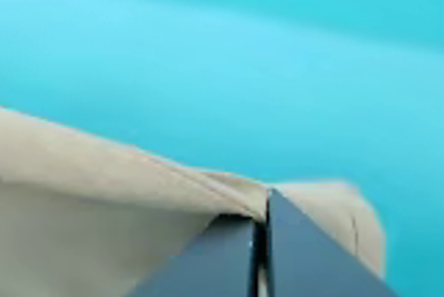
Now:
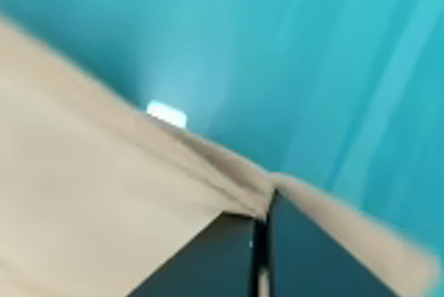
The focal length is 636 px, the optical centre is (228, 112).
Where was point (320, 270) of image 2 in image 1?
on the gripper
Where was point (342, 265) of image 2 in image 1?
on the gripper
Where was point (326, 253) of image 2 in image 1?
on the gripper
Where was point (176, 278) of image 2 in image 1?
on the gripper
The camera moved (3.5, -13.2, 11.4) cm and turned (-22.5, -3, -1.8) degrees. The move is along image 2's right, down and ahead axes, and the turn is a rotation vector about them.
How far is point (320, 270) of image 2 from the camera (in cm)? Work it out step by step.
Same point in image 1: it moves with the camera, so can't triangulate
Depth ≈ 12.0 cm
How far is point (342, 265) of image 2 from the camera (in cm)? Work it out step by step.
Same point in image 1: it moves with the camera, so can't triangulate
Depth ≈ 12.3 cm
